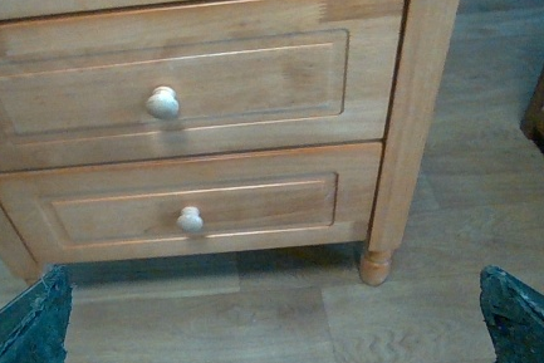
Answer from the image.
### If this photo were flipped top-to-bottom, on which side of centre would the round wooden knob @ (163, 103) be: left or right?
left

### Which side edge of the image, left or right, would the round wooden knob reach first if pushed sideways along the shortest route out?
left

